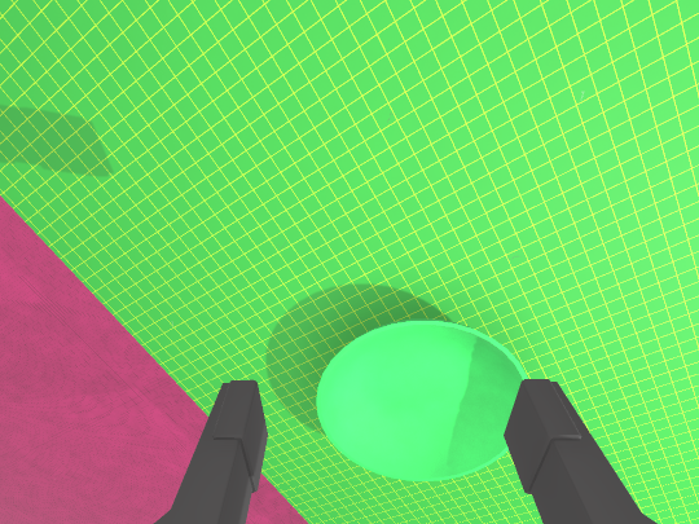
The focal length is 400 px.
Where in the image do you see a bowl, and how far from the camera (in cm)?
(420, 400), 30.4 cm

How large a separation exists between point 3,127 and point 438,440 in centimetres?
36.8

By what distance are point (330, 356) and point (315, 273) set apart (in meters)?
0.070

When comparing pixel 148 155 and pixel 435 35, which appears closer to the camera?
pixel 435 35

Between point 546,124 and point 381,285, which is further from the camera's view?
point 381,285

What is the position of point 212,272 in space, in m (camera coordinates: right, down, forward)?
(-0.096, 0.008, 0.276)

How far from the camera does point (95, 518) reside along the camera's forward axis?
1.536 meters

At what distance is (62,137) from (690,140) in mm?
364

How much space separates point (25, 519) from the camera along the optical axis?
5.165ft

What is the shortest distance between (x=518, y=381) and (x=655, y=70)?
0.188 meters

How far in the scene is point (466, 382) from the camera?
29.4 centimetres

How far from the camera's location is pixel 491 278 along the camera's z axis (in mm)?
264

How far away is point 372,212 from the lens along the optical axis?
252 mm

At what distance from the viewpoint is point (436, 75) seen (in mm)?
219

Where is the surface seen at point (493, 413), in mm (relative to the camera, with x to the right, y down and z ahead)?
(105, 111, 288)

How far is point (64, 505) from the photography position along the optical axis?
1.515 m

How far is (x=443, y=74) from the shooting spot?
21.9 cm
